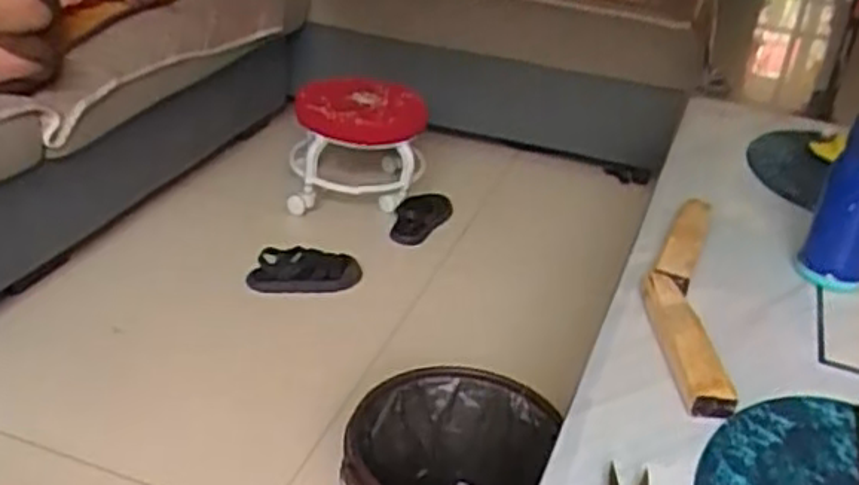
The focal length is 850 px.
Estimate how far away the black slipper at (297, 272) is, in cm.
158.9
